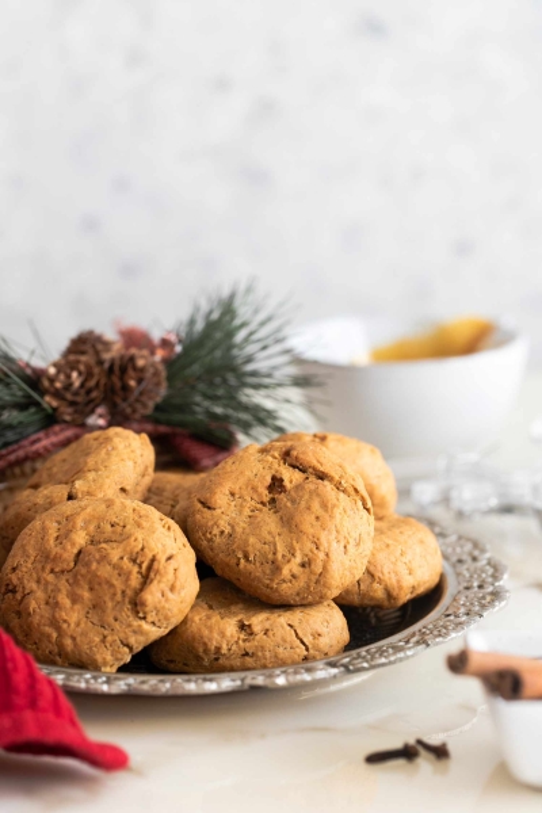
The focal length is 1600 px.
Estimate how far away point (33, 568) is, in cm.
61.6
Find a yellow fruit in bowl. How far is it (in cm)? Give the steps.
Position in the image: (438, 342)
Edges: (370, 358), (493, 328)
Size in pixels = sqrt((493 - 370)^2 + (358 - 328)^2) = 127 px
Physical size ≈ 7.5 cm
Distance from the camera = focal length * physical size / size in pixels = 1600 * 7.5 / 127 = 94.5 cm
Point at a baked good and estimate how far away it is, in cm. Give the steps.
Position in the image: (248, 633)
Edges: (151, 647), (347, 628)
Size in pixels = sqrt((347 - 151)^2 + (647 - 628)^2) = 197 px
Physical size ≈ 7.6 cm
Distance from the camera = focal length * physical size / size in pixels = 1600 * 7.6 / 197 = 61.7 cm
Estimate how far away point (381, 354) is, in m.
0.95
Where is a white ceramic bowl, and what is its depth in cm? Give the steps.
Position in the image: (409, 388)
Edges: (298, 366), (512, 404)
Size in pixels = sqrt((512 - 298)^2 + (404 - 366)^2) = 217 px
Physical size ≈ 11.9 cm
Distance from the camera = focal length * physical size / size in pixels = 1600 * 11.9 / 217 = 87.7 cm
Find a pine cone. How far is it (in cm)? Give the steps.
Position in the image: (134, 384)
Edges: (126, 419), (144, 350)
Size in pixels = sqrt((144 - 126)^2 + (419 - 350)^2) = 71 px
Physical size ≈ 3.4 cm
Distance from the camera = focal length * physical size / size in pixels = 1600 * 3.4 / 71 = 76.6 cm
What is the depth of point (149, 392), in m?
0.78
